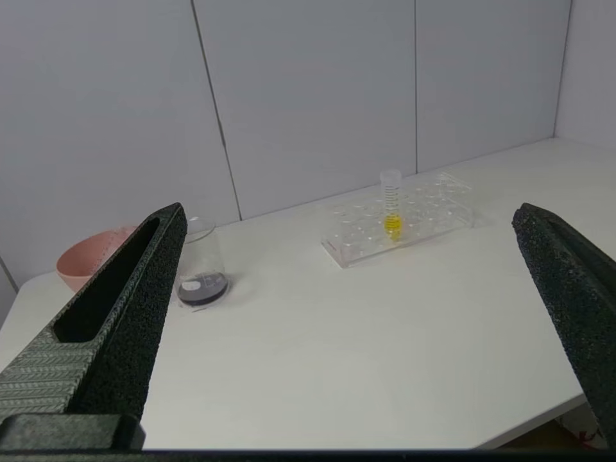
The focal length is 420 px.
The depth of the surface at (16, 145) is 63.1 centimeters.
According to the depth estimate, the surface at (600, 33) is 82.8 centimeters from the camera.
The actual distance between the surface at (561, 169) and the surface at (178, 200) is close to 74.7 centimeters.
